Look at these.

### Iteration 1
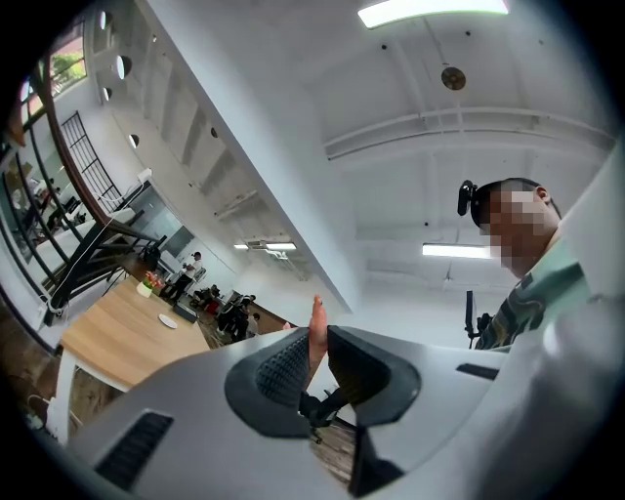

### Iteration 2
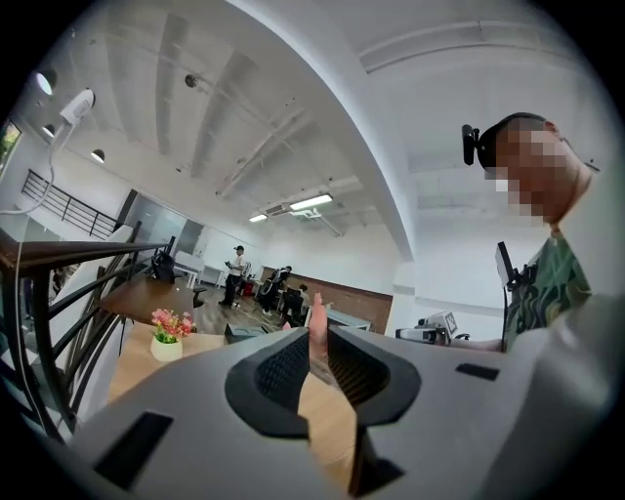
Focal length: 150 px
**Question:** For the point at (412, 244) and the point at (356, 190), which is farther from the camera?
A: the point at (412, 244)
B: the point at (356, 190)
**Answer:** B

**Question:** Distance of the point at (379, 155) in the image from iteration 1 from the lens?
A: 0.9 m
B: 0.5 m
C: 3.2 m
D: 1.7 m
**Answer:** D

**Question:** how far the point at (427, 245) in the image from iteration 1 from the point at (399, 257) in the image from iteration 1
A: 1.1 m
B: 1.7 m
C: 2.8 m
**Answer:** A

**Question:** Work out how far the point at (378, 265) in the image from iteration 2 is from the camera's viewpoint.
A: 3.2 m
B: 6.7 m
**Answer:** A

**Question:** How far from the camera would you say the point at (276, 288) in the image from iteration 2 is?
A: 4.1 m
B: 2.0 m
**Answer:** A

